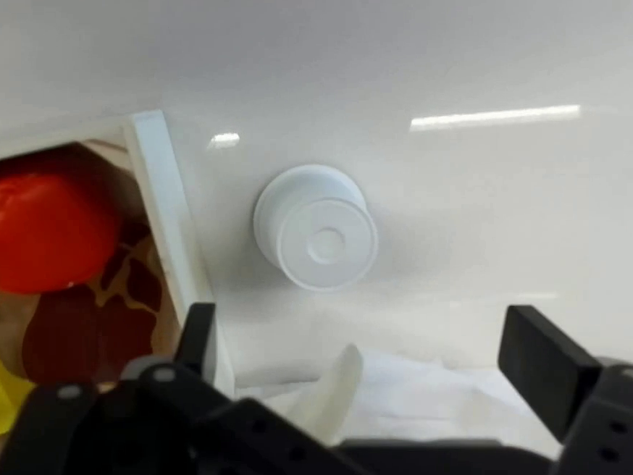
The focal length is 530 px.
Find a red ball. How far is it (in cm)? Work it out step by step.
Location: (32, 219)
Endpoints: (21, 156), (50, 290)
Size in the image = √((50 - 21)² + (290 - 156)²) = 137 px
True size ≈ 4.9 cm
Distance = focal length × true size / size in the image = 530 × 4.9 / 137 = 19.0 cm
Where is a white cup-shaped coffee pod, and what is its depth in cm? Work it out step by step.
Location: (315, 234)
Endpoints: (291, 169), (336, 288)
Size in the image = √((336 - 291)² + (288 - 169)²) = 127 px
True size ≈ 5.5 cm
Distance = focal length × true size / size in the image = 530 × 5.5 / 127 = 23.0 cm
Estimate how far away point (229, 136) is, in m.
0.226
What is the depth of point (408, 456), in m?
0.093
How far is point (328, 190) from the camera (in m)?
0.228
